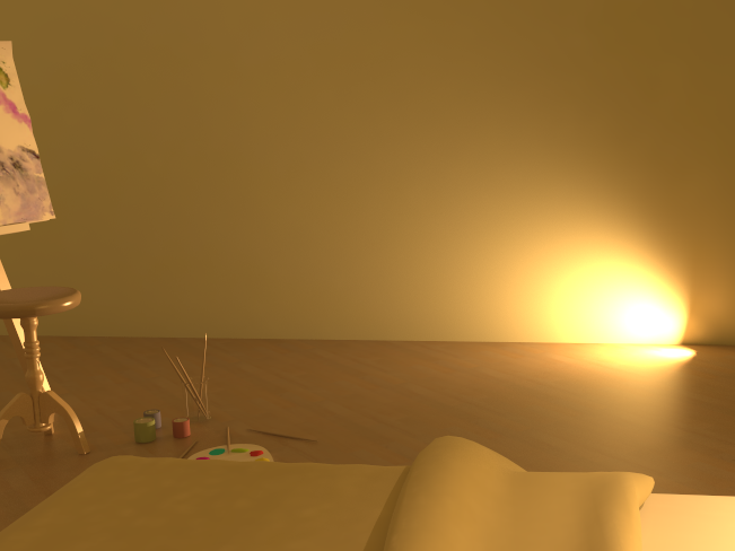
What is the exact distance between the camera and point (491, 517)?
1.77 meters

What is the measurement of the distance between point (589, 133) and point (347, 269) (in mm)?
1351

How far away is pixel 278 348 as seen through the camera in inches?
194

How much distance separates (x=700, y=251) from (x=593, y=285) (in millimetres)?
522

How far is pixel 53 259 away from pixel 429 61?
2.21 m

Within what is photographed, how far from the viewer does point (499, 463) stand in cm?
204

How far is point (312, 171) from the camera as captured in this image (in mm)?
4932

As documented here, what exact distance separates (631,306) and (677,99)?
3.23ft

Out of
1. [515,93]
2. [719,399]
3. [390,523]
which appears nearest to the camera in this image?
[390,523]

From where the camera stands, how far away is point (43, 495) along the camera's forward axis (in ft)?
10.4

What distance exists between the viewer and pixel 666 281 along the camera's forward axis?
4.62 metres

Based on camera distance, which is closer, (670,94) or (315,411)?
(315,411)

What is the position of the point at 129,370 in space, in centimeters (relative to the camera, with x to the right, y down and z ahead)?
(-107, 43, 463)

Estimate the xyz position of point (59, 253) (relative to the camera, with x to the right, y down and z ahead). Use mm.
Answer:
(-1586, -114, 5327)

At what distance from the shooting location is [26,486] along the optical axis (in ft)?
10.7

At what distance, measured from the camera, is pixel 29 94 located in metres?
5.21

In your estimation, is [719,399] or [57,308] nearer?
[57,308]

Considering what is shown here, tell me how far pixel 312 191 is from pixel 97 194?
1128 mm

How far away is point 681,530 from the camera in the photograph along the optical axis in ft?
5.85

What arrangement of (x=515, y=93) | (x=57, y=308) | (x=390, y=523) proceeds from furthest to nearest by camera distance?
(x=515, y=93) → (x=57, y=308) → (x=390, y=523)

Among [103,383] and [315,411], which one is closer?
[315,411]

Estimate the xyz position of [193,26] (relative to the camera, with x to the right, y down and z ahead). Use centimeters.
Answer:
(-84, -121, 495)

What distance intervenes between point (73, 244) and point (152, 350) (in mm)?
762
